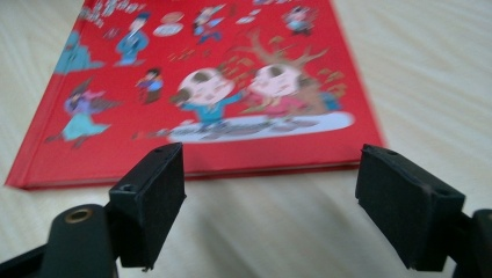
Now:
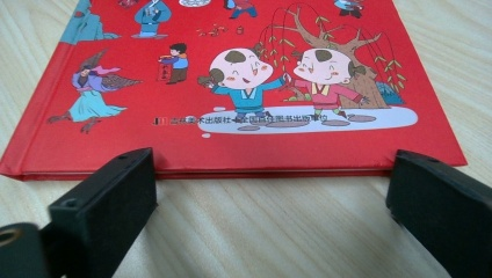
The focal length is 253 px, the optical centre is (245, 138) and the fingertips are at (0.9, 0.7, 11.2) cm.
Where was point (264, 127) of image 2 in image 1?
[223, 135]
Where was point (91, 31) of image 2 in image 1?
[80, 62]
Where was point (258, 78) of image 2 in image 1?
[220, 94]
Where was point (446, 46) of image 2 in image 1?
[381, 60]
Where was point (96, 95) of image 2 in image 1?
[85, 116]
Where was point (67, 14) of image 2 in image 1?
[60, 42]
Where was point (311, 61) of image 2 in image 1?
[265, 77]
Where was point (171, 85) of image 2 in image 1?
[147, 104]
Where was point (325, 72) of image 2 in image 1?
[277, 86]
